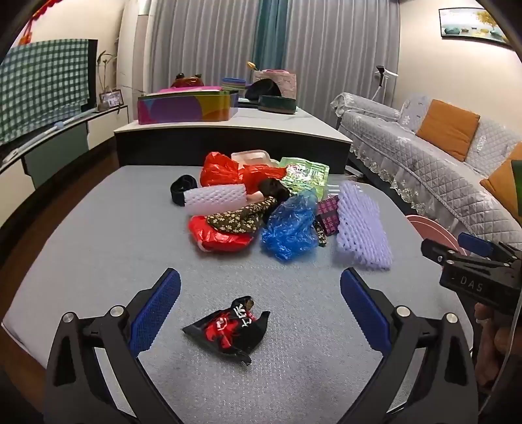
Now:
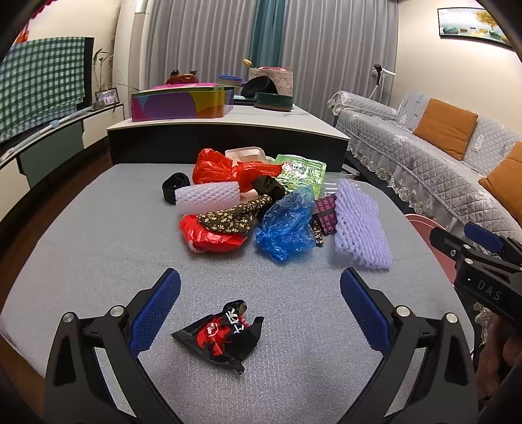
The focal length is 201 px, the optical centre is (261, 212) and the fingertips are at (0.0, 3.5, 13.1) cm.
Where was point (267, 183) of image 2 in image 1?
[272, 185]
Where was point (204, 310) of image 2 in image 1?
[212, 306]
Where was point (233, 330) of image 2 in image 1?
[241, 324]
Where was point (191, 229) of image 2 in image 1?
[199, 230]
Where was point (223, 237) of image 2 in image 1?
[231, 237]
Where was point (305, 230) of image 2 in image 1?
[309, 230]
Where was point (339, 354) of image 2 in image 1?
[341, 348]
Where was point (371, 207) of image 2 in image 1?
[372, 208]
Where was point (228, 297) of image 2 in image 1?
[235, 294]
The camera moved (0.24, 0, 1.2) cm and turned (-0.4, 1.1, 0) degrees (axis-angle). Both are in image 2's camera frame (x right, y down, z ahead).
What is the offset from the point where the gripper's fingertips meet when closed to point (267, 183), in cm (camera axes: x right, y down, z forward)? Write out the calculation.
Match in image 1: (272, 185)
Lens distortion: small
Corrected for the turn = (272, 185) rotated by (0.4, -1.1, 0) degrees = (268, 184)
Disparity in x = 268 - 267 = 1 px, too small to triangulate
Depth ≈ 28.2 cm
Right of the camera = (x - centre x) * depth / focal length = (267 - 261) * 28.2 / 201 = 0.8 cm
Down from the camera = (y - centre y) * depth / focal length = (183 - 212) * 28.2 / 201 = -4.1 cm
From the fingertips = (right, down, depth) - fingertips = (0.8, -4.1, 28.2) - (0.0, 3.5, 13.1) = (0.8, -7.6, 15.1) cm
Between the fingers? no
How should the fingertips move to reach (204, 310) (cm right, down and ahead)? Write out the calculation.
Match in image 1: (212, 306)
Lens distortion: too large to triangulate
Depth ≈ 17.1 cm
Right of the camera ≈ -5.5 cm
Down from the camera ≈ 9.3 cm
From the fingertips = (right, down, depth) - fingertips = (-5.5, 9.3, 17.1) - (0.0, 3.5, 13.1) = (-5.5, 5.8, 4.0) cm
Between the fingers? no
